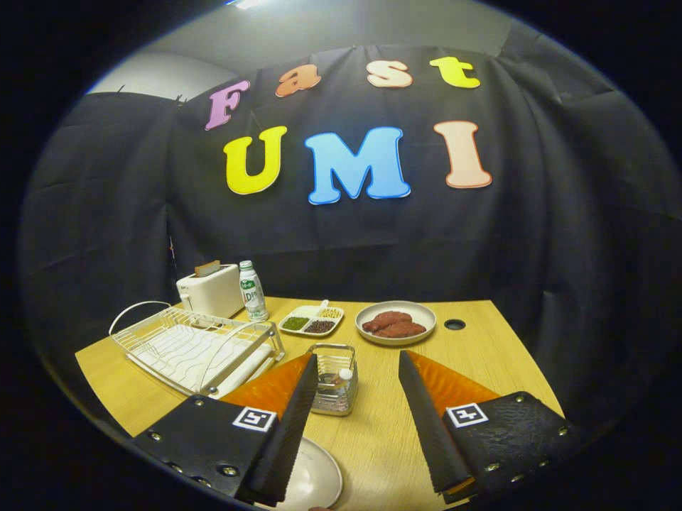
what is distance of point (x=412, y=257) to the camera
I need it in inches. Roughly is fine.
It's 28 inches away.

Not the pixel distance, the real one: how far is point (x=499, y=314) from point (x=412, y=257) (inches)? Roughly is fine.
I get 13 inches.

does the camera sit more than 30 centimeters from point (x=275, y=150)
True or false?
True

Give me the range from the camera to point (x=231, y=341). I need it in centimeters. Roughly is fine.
47 centimeters, roughly.

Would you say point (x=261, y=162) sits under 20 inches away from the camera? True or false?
False

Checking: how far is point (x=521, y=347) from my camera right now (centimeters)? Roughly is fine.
Point (x=521, y=347) sits about 34 centimeters away.

